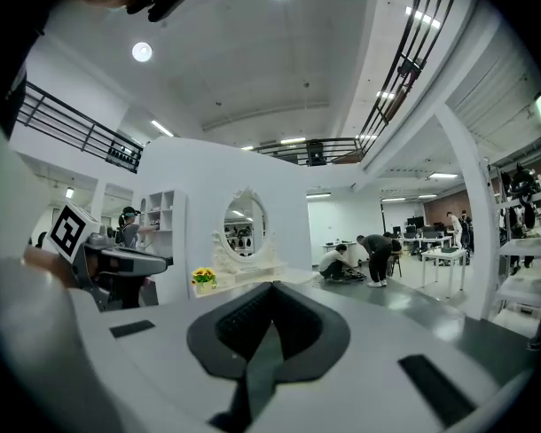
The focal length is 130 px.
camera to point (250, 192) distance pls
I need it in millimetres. Estimated at 1278 millimetres.
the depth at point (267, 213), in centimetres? Depth: 137.7 centimetres.
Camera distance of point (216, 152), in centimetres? About 207.5 centimetres.
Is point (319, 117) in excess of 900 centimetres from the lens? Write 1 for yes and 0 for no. 0
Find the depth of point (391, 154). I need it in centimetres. Estimated at 185.0 centimetres.
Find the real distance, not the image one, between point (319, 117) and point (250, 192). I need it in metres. Looks like 6.133 metres.
